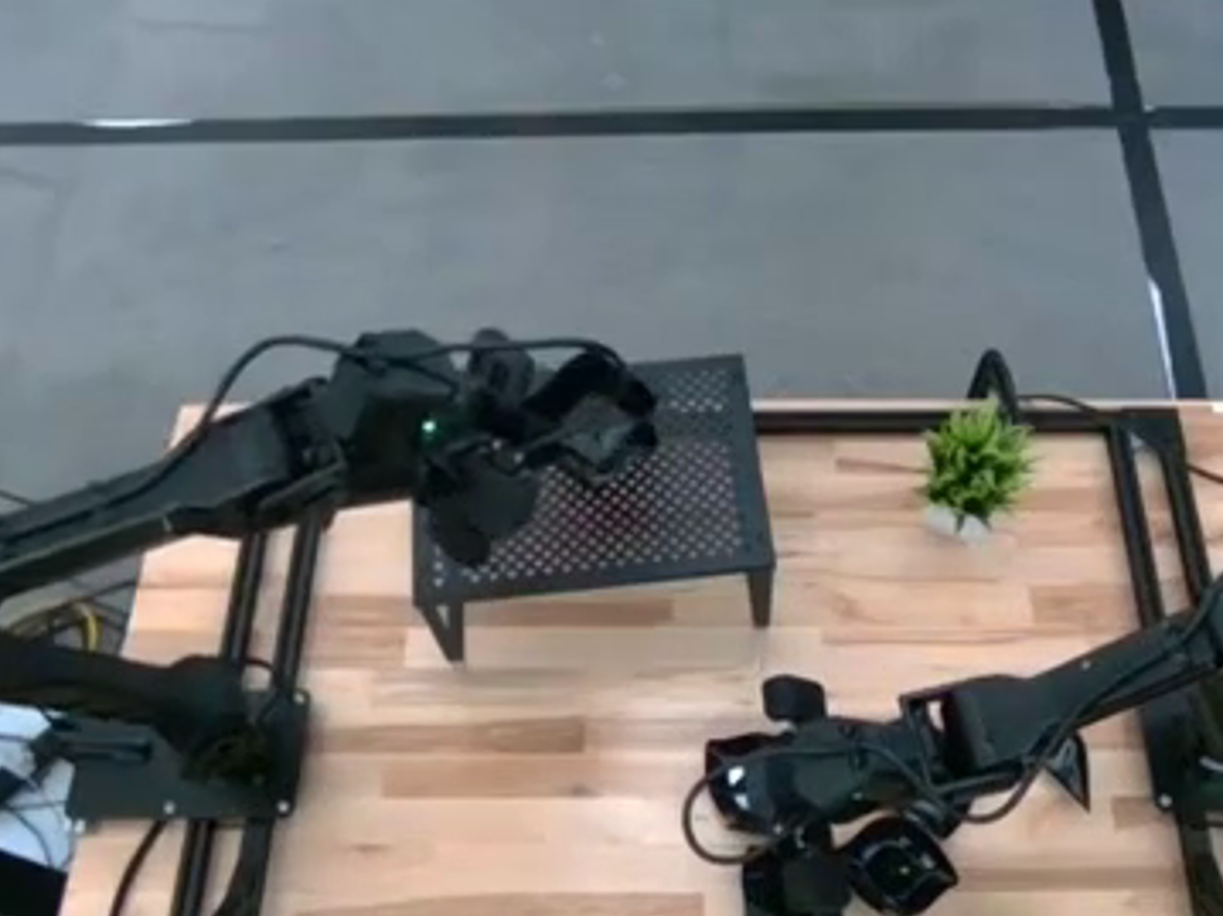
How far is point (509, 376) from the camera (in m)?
0.77
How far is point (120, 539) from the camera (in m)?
0.68
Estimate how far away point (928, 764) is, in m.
0.77
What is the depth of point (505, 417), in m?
0.81
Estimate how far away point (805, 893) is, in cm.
82.8
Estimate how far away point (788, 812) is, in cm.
80.1
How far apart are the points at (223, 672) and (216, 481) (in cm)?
30.1
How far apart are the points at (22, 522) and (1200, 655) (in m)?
0.73
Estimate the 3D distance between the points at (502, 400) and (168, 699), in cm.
37.2
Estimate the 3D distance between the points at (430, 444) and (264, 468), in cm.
12.0
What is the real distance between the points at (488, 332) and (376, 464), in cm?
12.8
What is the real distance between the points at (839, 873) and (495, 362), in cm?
47.0
